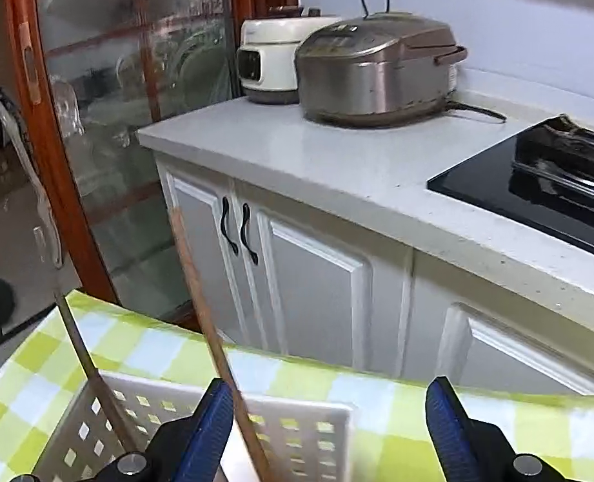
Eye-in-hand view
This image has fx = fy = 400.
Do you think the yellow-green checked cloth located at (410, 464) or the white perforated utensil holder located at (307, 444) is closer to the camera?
The white perforated utensil holder
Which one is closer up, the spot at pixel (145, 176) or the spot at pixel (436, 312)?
The spot at pixel (436, 312)
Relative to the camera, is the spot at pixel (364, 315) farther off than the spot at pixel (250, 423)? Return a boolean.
True
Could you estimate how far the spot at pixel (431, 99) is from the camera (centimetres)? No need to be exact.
72 cm
